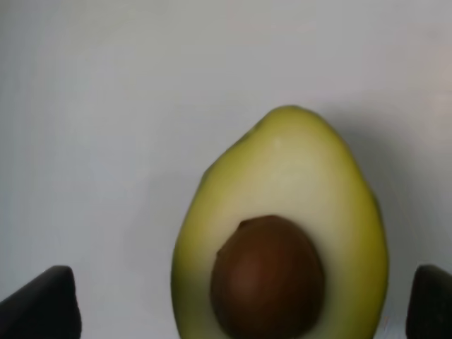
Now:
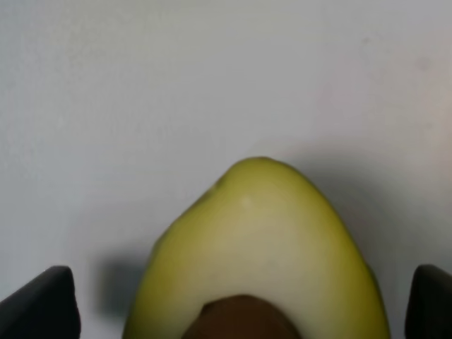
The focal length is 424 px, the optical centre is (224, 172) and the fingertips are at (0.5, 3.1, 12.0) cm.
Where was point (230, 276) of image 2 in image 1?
[263, 199]
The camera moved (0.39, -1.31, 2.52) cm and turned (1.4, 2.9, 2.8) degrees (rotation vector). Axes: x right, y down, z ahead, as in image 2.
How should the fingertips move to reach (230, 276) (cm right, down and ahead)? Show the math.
Match in image 1: (263, 199)
Lens distortion: small
Corrected for the turn = (263, 199) rotated by (-1.4, -2.9, -2.8) degrees = (243, 208)
Disparity in y = 208 - 276 = -68 px
Pixels from centre = 208 - 172 = 36 px
Depth = (focal length · move down - pixels from centre · move ahead) / disparity = (424 · (-1.31) - 36 · 2.52) / (-68) = (-555.44 - 90.72) / (-68) = -646.16 / (-68) = 9.5 cm
Right of the camera = (x - centre x) · depth / focal length = (230 - 224) · 9.5 / 424 = 0.1 cm
Down from the camera = (y - centre y) · depth / focal length = (276 - 172) · 9.5 / 424 = 2.3 cm
Offset = (right, down, depth) - fingertips = (0.1, 2.3, 9.5) - (0.5, 3.1, 12.0) = (-0.4, -0.8, -2.5) cm
Would the fingertips close on that exact spot? maybe
